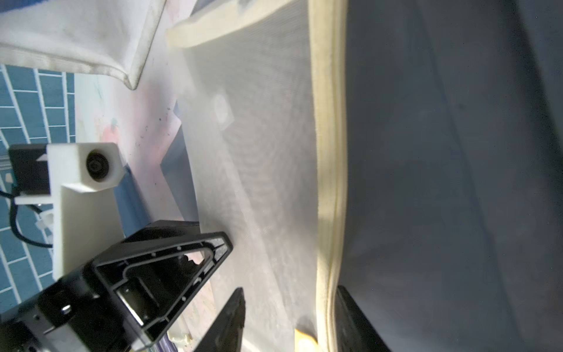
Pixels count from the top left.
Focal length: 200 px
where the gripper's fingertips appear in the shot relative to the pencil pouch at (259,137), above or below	Below.
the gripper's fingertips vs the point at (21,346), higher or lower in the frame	Higher.
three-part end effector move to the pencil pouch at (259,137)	Left: 1 in / up: 2 in / forward: 2 in.
